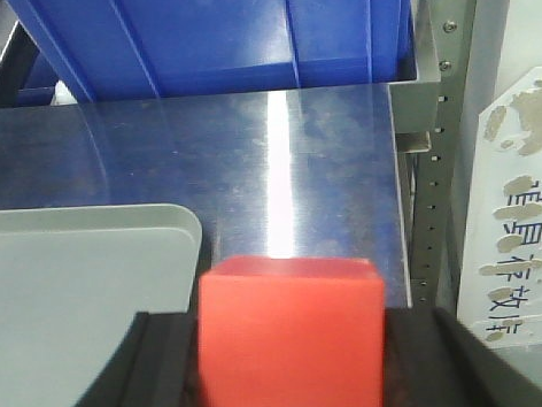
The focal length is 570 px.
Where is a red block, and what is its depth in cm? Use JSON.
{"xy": [291, 337], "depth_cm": 10.3}
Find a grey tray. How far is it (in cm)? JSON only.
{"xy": [32, 293], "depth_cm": 39.3}
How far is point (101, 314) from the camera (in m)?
0.371
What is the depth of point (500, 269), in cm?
99.7
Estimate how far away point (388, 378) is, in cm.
10.5
